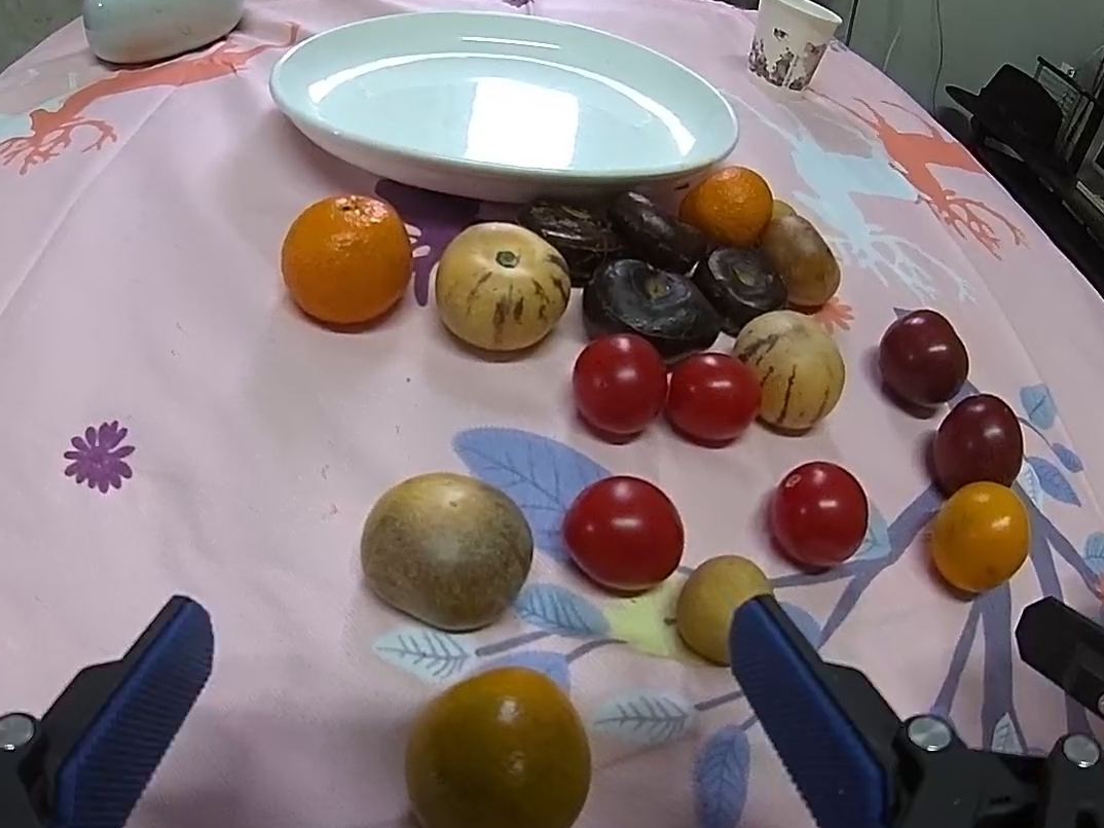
Suppose a life-size photo of the greenish-orange fruit at pixel 497,760 is scaled to the real-world size of the lidded white jar. Does it get enlarged? Answer: Yes.
If I stand where the camera is, which way do I move my hand to go from the lidded white jar to the brown fruit at pixel 447,549, left or right? Answer: Right.
If one were laid flat on top of the other, which could completely hide the other from above, the greenish-orange fruit at pixel 497,760 or the lidded white jar? Answer: The lidded white jar.
Which would a tape measure from the camera show a bigger reading for, the greenish-orange fruit at pixel 497,760 or the lidded white jar? Answer: The lidded white jar.
When painting this scene from back to front, would the brown fruit at pixel 447,549 be painted before the lidded white jar? Answer: No.
Suppose a calibration error shifted a marker from the lidded white jar to the brown fruit at pixel 447,549. In which direction is the shift, left or right? Answer: Right.
